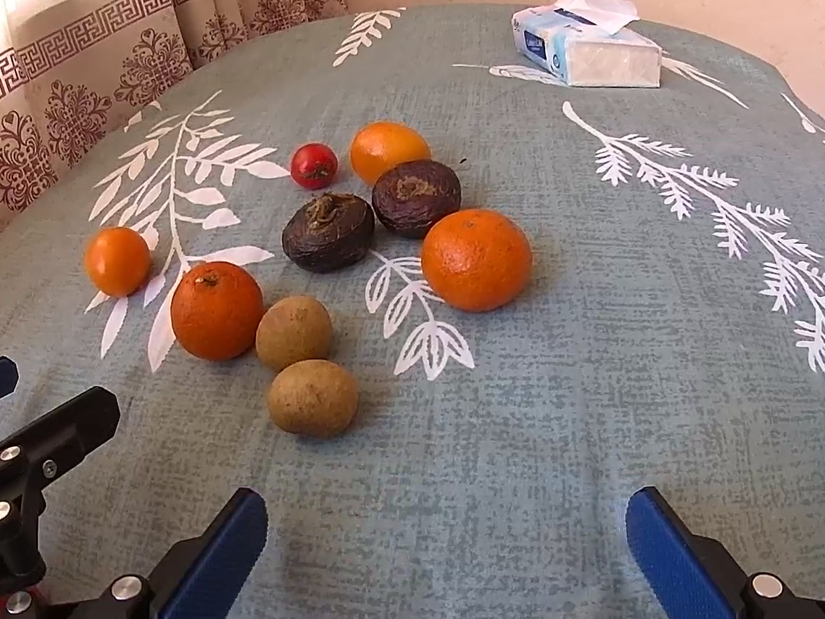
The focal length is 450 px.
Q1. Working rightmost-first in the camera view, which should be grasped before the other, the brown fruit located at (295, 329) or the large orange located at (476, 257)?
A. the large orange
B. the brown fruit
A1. A

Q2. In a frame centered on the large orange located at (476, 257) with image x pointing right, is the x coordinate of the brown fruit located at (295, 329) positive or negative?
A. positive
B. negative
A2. B

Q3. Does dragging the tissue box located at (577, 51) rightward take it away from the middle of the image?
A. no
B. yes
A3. B

